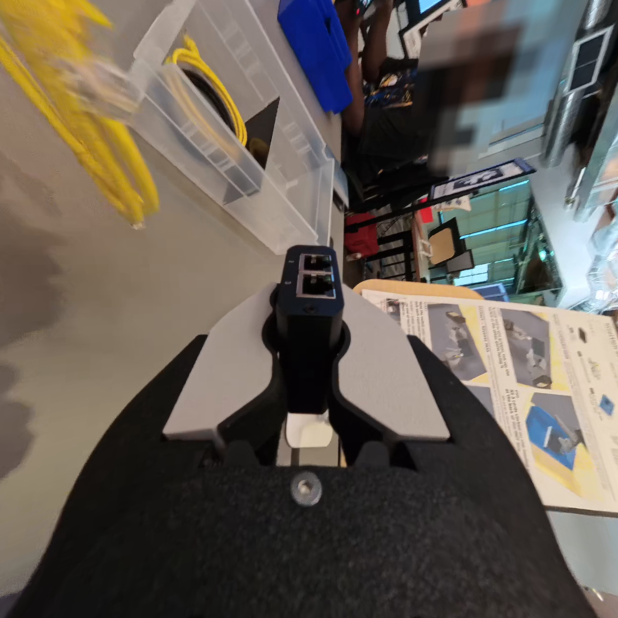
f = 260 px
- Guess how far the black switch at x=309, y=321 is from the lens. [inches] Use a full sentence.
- The z-distance from the camera to the black switch at x=309, y=321 is 3.1 in.
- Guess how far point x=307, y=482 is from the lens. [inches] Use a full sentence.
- The z-distance from the camera to point x=307, y=482 is 2.0 in.
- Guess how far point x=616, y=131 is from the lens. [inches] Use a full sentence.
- The z-distance from the camera to point x=616, y=131 is 117.4 in.
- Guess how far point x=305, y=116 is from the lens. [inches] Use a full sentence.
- The z-distance from the camera to point x=305, y=116 is 17.1 in.
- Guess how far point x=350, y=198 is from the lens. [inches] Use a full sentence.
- The z-distance from the camera to point x=350, y=198 is 55.5 in.
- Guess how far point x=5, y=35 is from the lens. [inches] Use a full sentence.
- The z-distance from the camera to point x=5, y=35 is 6.2 in.
